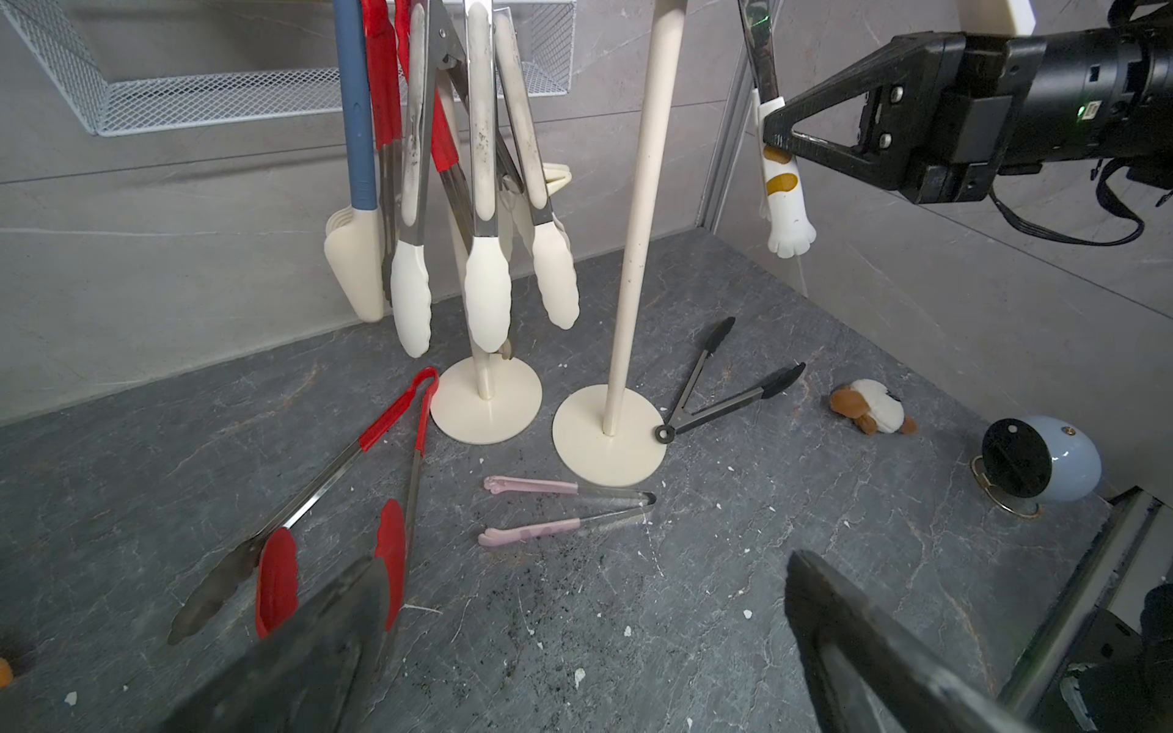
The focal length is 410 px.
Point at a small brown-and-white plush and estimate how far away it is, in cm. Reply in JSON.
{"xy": [861, 401], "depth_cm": 52.5}
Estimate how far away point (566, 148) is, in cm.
66.2
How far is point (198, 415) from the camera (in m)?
0.480
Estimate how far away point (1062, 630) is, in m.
0.378
